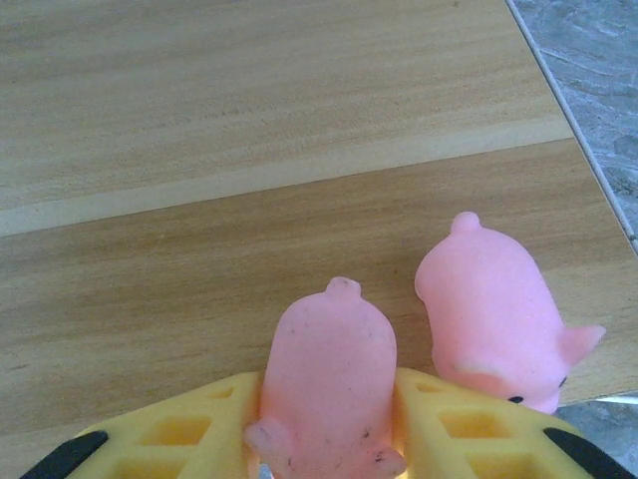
Operator: what depth is the spot at column 274, row 172 at
Robot: 5.1 inches
Operator: which one closer to camera, the spot at column 230, row 70 or the spot at column 502, row 198?
Robot: The spot at column 502, row 198
Operator: From the camera, how far is the shelf at pixel column 250, row 230?
Robot: 4.8 inches
Operator: What is the distance between the camera and the spot at column 220, row 46?
Robot: 6.0 inches
Operator: How far off is the spot at column 487, row 126 from whoever took this picture?
Robot: 5.2 inches
